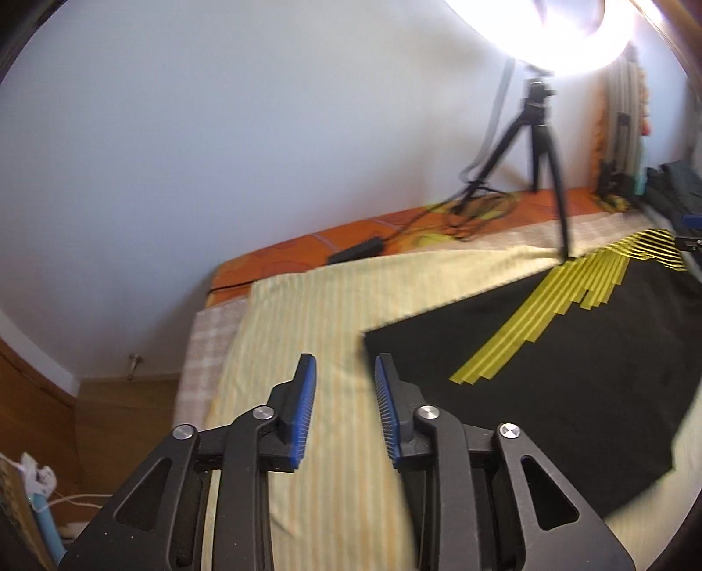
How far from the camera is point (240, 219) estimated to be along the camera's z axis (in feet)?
1.105

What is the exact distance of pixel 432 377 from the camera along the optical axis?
0.187 m

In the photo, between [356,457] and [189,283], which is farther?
[189,283]

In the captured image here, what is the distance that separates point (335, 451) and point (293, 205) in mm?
286

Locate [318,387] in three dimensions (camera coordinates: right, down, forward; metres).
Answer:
(-0.023, 0.078, 0.209)

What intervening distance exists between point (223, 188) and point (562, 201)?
0.395m

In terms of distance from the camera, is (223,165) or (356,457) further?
(223,165)

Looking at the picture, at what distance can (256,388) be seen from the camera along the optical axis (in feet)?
0.727

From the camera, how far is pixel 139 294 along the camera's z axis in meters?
0.412

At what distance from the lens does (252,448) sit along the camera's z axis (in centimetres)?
5.9

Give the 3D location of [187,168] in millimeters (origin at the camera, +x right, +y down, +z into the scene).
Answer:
(-199, -154, 267)

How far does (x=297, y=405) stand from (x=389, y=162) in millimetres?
300

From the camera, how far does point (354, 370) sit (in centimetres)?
21.1

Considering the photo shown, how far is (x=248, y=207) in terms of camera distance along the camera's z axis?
0.326 m

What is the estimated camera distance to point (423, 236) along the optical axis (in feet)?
0.994

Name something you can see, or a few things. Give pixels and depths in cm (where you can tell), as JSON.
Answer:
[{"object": "black tripod", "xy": [540, 145]}, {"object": "pale striped sheet", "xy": [307, 316], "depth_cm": 25.9}, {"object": "orange bedcover", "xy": [392, 225], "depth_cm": 33.4}]

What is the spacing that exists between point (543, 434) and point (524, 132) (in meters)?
0.354

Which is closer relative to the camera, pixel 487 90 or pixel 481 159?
pixel 487 90
